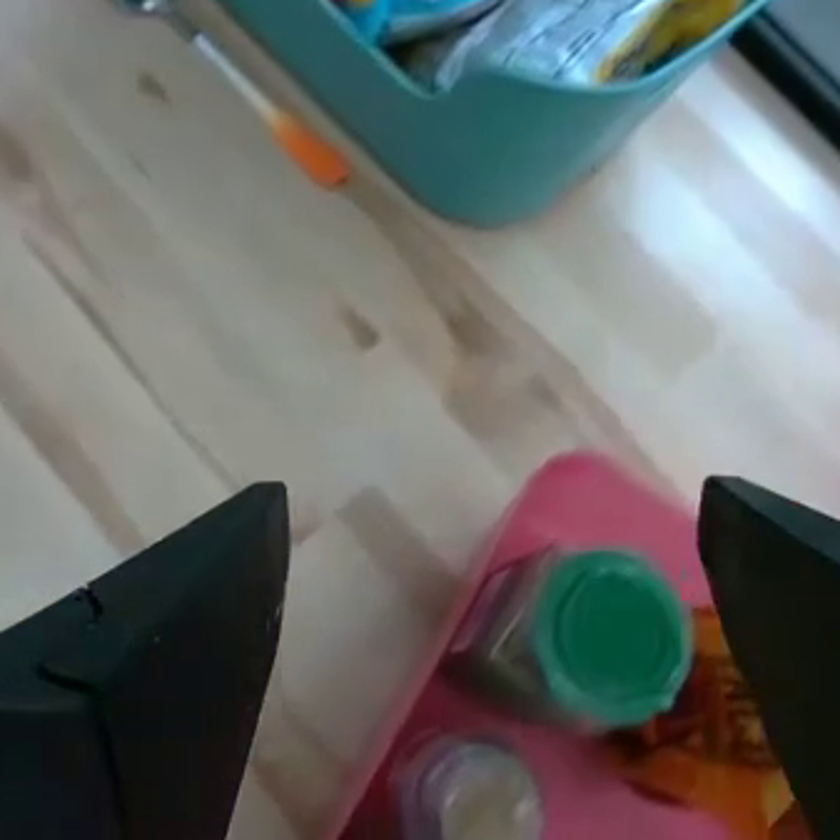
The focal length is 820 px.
In a top-bottom mirrored copy of this photo, which side shows the pink tray @ (582, 507), right or left?
Right.
With pixel columns counted from the left edge, is the centre column minus the green-lidded jar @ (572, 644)'s column positive or negative?
Negative.
When adding a border on one side to centre the green-lidded jar, which side is left without a border, right or left?
Left.
